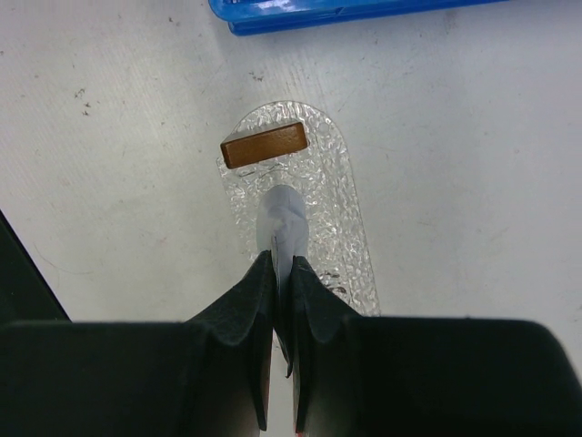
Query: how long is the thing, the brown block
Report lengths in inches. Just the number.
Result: 2.3
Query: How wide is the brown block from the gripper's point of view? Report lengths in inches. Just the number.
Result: 0.7
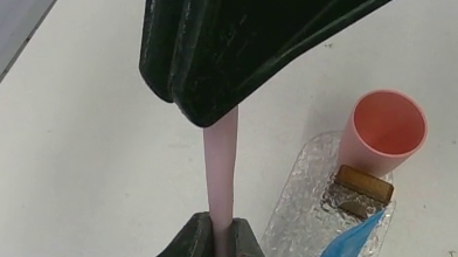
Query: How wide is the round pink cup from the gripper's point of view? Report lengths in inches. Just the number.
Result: 3.0
